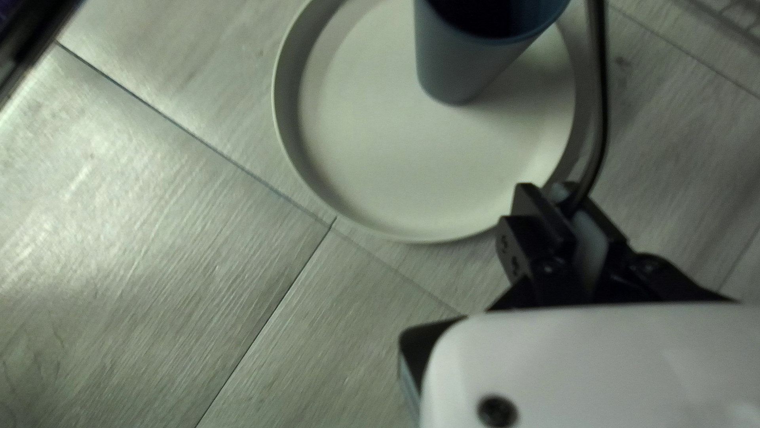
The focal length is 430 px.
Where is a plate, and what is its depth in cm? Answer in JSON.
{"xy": [415, 162], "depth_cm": 37.0}
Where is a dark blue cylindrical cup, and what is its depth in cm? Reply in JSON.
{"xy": [460, 58], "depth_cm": 25.4}
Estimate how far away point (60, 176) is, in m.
0.38
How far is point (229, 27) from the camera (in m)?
0.39
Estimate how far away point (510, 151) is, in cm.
36.8
